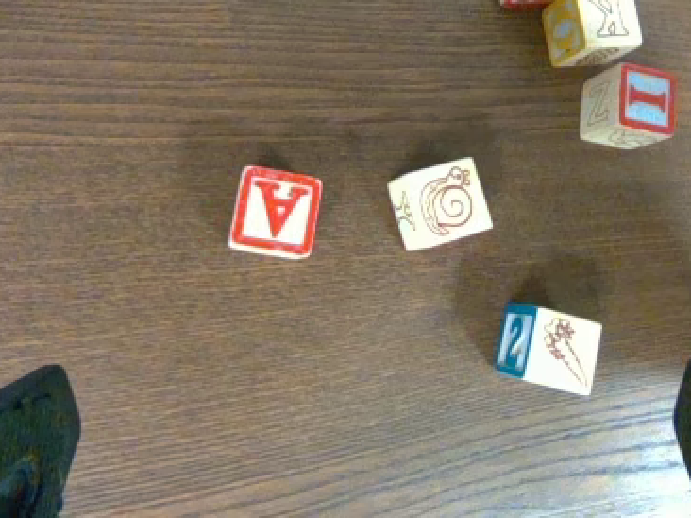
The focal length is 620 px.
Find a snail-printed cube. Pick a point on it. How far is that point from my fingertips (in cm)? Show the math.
Where the fingertips would meet: pixel (374, 396), depth ≈ 9.5 cm
Snail-printed cube: pixel (437, 195), depth ≈ 24.4 cm
Forward = object depth - fingertip depth = 24.4 - 9.5 = 14.9 cm
Right of the fingertips ≈ 2.4 cm
Down from the fingertips ≈ -2.7 cm
Distance = √(forward² + right² + down²) = √(14.9² + 2.4² + (-2.7)²) = 15.3 cm
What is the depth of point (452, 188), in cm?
24.6
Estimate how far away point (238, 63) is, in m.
0.26
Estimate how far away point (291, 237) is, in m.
0.23
